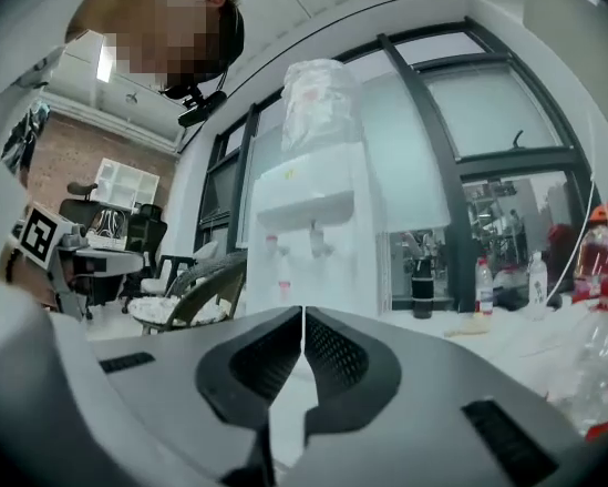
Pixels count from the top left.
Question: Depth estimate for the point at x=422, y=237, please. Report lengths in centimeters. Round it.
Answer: About 75 cm

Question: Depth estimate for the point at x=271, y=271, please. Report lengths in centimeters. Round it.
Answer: About 40 cm

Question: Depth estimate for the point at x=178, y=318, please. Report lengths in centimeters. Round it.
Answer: About 45 cm

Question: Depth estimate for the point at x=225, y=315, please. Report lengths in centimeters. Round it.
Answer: About 67 cm

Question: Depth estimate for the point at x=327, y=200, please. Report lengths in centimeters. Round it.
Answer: About 30 cm

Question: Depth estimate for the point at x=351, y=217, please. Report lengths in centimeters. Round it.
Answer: About 30 cm

